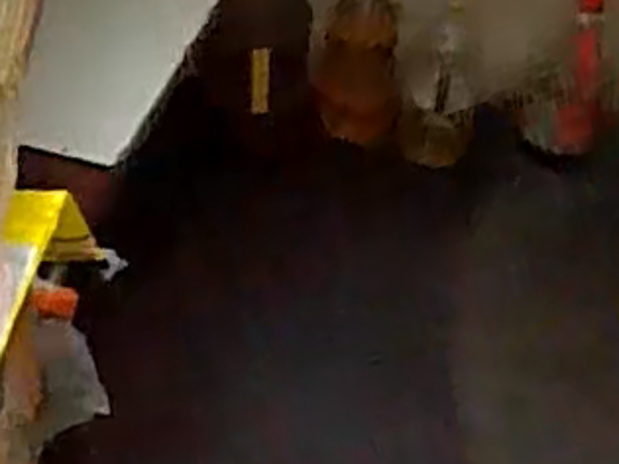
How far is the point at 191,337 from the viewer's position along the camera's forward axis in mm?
2282

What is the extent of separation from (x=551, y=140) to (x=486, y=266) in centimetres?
24.9

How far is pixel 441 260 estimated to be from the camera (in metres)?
2.09

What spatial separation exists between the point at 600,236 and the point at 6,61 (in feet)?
4.32

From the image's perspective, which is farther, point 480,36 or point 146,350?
point 146,350

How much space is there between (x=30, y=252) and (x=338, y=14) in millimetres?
884

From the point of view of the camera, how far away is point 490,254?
80.47 inches

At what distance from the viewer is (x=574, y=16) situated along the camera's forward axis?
71.44 inches

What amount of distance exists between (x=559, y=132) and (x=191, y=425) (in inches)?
34.89

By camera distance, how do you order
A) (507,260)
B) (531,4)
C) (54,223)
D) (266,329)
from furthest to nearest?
(266,329), (507,260), (531,4), (54,223)

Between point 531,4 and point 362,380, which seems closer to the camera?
point 531,4

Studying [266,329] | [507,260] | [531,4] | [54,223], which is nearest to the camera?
[54,223]

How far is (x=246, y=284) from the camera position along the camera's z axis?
2.23 m

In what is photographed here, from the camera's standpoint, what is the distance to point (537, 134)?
76.05 inches

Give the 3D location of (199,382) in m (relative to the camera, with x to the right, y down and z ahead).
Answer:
(-0.212, 0.290, 2.321)

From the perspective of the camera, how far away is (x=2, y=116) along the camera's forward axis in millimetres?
826

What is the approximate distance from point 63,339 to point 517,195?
0.89 m

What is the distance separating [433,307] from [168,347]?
0.52 m

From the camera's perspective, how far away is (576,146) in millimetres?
1941

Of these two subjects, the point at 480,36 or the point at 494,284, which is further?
the point at 494,284

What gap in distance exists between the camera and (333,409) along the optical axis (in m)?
2.29

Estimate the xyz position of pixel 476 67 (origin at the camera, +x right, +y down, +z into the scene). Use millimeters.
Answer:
(258, -255, 1887)

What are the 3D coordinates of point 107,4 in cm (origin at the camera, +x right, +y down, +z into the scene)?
(-26.3, -29.6, 154.1)
